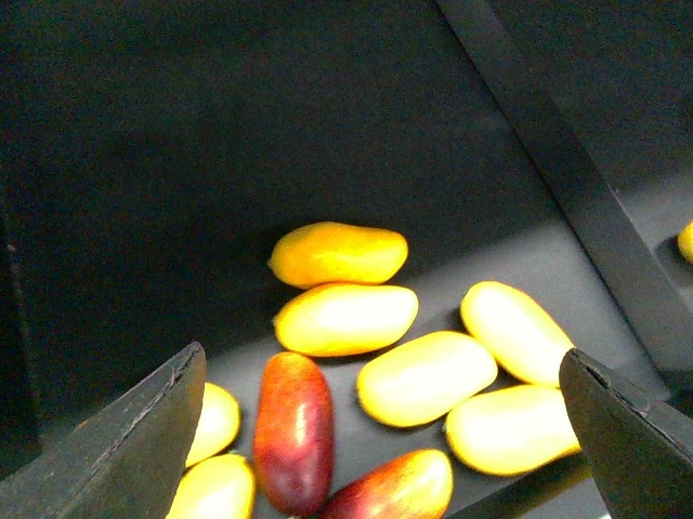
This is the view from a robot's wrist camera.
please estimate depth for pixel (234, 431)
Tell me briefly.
About 33.1 centimeters.
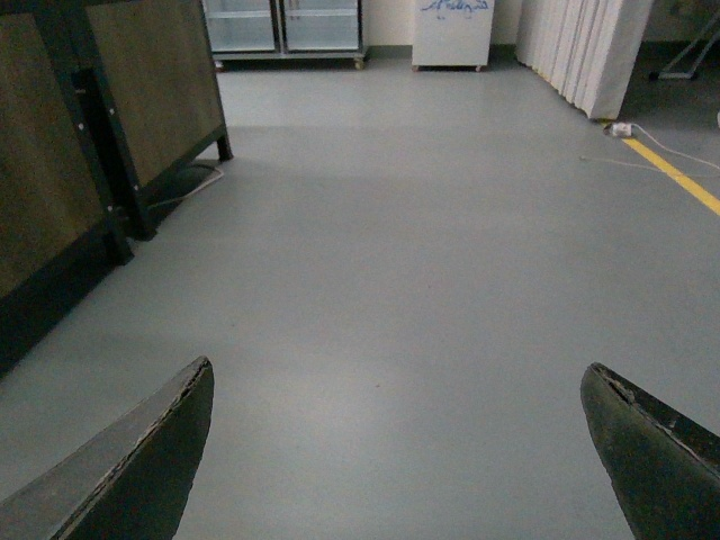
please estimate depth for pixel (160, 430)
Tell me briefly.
About 7.6 centimeters.
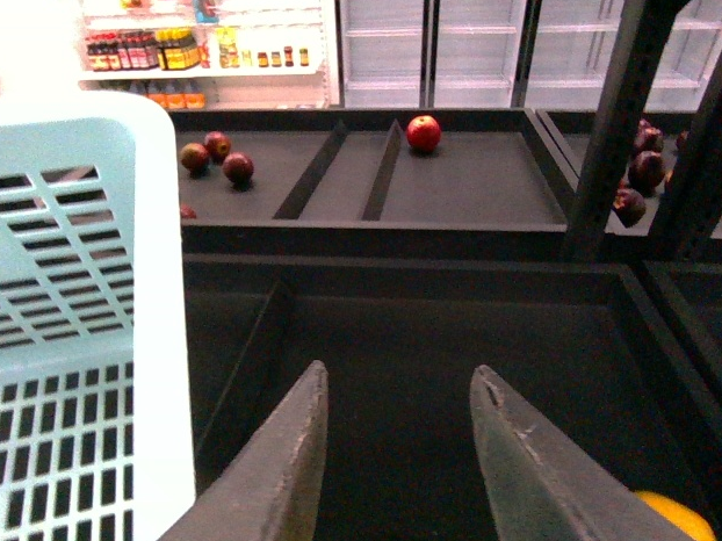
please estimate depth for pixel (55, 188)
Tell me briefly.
About 24.8 centimeters.
